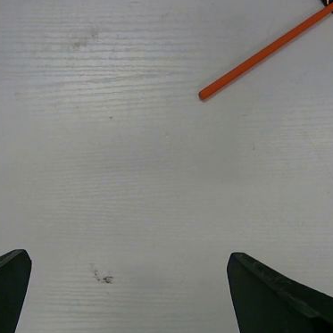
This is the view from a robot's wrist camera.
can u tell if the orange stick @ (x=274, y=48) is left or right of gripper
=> right
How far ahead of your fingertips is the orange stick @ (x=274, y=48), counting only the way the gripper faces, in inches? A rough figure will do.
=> 7
